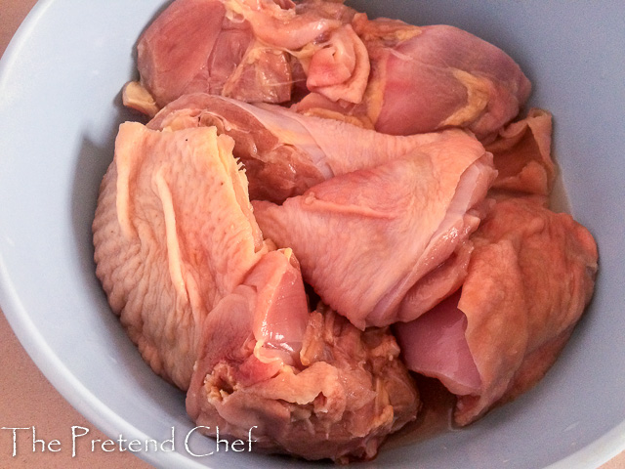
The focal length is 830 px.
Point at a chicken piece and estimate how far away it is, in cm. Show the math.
Location: (236, 305)
Endpoints: (113, 161), (368, 457)
Size in pixels = √((368 − 113)² + (457 − 161)²) = 391 px
True size ≈ 12.6 cm
Depth = focal length × true size ÷ size in pixels = 830 × 12.6 ÷ 391 = 26.7 cm
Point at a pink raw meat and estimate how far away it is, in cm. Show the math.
Location: (300, 143)
Endpoints: (147, 125), (481, 151)
Size in pixels = √((481 − 147)² + (151 − 125)²) = 335 px
True size ≈ 11.9 cm
Depth = focal length × true size ÷ size in pixels = 830 × 11.9 ÷ 335 = 29.5 cm
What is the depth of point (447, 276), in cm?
27.4
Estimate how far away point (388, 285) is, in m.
0.272
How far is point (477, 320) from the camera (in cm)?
26.5
